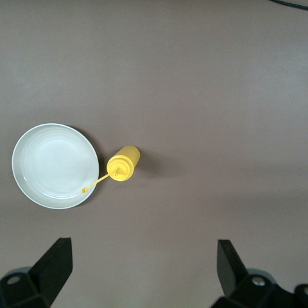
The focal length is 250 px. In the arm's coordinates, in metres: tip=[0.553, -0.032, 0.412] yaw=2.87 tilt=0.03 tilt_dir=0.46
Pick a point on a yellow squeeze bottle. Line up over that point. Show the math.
Yellow squeeze bottle: pixel (124, 164)
Spot straight below the gripper: (160, 156)
Gap right in the picture ≈ -0.059 m
Gap up in the picture ≈ 0.008 m, after correcting for the viewing angle (in raw pixels, the point is below the landing spot)
Picture right, in the arm's axes = (cos(yaw), sin(yaw)) = (cos(2.87), sin(2.87)) = (-0.963, 0.268)
Picture up, in the arm's axes = (-sin(yaw), cos(yaw)) = (-0.268, -0.963)
Move = gap right × picture right + gap up × picture up = -0.059 × (-0.963, 0.268) + 0.008 × (-0.268, -0.963) = (0.055, -0.024) m
Target = tip + move = (0.553, -0.032) + (0.055, -0.024) = (0.608, -0.056) m
Distance to move = √(0.055² + (-0.024)²) = 0.060 m
Lined up to begin with (within 0.02 m)? 0.060 ≥ 0.02, so no
